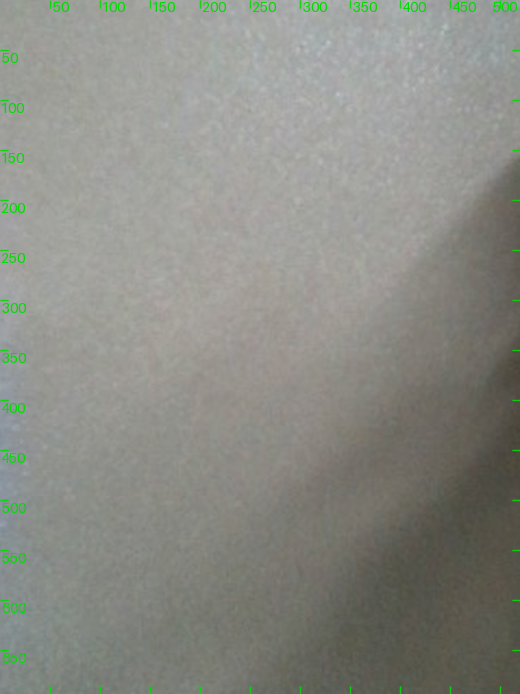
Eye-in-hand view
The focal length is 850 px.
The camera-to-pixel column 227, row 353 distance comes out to one hundred thirty-six millimetres.
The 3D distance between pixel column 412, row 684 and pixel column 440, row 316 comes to sixty millimetres.
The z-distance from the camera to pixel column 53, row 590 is one hundred thirty-four millimetres.
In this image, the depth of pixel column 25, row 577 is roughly one hundred thirty-three millimetres.
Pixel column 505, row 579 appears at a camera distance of one hundred forty millimetres.
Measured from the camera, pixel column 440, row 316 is one hundred thirty-nine millimetres away.
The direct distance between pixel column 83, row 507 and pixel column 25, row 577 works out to thirteen millimetres.
